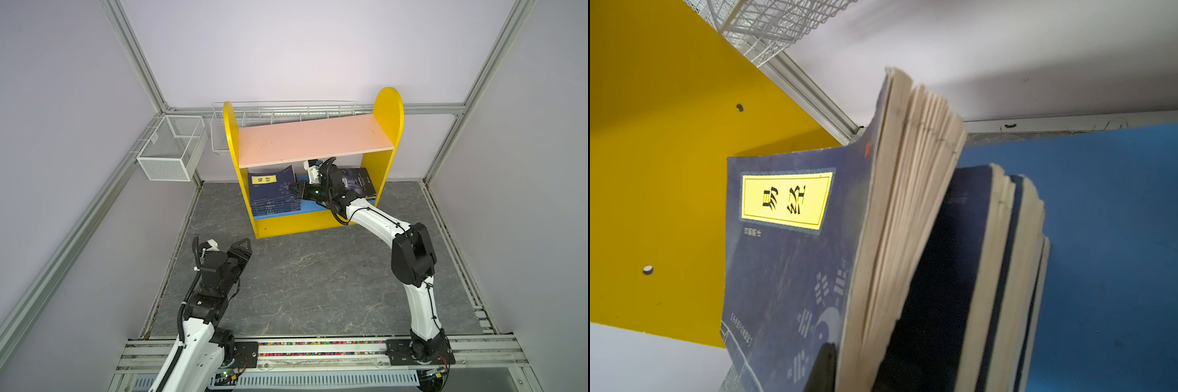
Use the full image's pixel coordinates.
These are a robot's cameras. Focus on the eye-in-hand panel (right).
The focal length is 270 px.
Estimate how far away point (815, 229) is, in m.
0.124
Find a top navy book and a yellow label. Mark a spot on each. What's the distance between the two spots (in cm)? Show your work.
Top navy book: pixel (792, 272), depth ≈ 13.5 cm
Yellow label: pixel (785, 199), depth ≈ 15.0 cm
Offset across the image ≈ 3.5 cm
Depth offset = 15.0 - 13.5 = 1.5 cm
Total distance = sqrt(offset across the image^2 + depth offset^2) = sqrt(3.5^2 + 1.5^2) = 3.8 cm
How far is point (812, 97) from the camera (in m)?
0.590
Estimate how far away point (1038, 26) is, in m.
0.267
